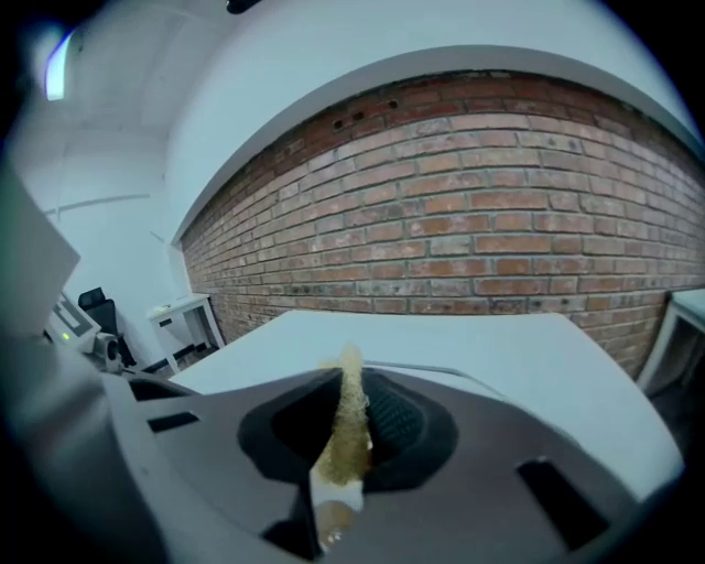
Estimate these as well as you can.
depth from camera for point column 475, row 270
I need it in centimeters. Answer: 39.7 cm
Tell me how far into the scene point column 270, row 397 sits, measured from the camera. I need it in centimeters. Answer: 6.2 cm
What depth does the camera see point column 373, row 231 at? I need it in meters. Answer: 0.492 m
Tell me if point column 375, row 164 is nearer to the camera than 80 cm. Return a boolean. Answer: true
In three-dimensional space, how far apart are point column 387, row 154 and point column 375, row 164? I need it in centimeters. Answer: 4.6 cm
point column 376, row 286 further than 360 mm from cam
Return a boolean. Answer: true
